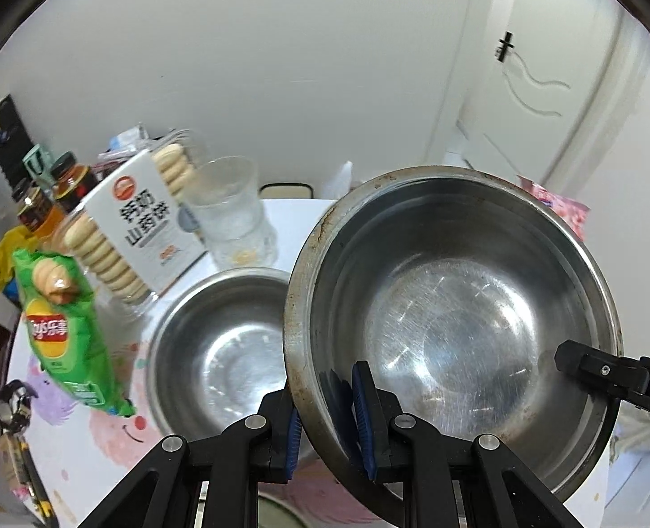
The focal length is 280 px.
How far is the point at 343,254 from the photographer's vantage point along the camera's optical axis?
0.128m

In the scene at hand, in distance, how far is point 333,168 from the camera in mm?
993

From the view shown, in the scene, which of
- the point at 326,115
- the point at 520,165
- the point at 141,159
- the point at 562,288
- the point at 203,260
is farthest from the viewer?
the point at 520,165

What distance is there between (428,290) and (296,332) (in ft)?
0.304

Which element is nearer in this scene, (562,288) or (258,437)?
(258,437)

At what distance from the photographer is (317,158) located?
956 millimetres

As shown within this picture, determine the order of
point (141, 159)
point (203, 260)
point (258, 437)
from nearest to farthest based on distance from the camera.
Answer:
point (258, 437)
point (141, 159)
point (203, 260)

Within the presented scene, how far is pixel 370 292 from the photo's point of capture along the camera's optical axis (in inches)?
5.77

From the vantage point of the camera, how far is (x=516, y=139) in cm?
114.6

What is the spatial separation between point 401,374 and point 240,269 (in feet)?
0.573

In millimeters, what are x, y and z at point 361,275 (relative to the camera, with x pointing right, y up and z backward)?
(18, -6, -141)

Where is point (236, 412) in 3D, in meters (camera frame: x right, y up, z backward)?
(-0.083, -0.136, -0.221)

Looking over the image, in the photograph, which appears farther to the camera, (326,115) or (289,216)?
(326,115)

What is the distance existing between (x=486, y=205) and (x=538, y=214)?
36mm

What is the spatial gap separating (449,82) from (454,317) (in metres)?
0.836

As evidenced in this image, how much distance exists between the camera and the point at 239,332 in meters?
0.266

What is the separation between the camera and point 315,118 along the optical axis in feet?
2.672

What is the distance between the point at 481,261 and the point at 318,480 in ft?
0.725

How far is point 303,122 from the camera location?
2.714 feet

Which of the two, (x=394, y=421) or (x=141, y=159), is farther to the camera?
(x=141, y=159)

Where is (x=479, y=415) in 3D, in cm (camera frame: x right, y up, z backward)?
(8.7, -8.2, -12.1)

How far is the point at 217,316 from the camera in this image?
25.3 centimetres

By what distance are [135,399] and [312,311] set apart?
0.856 feet
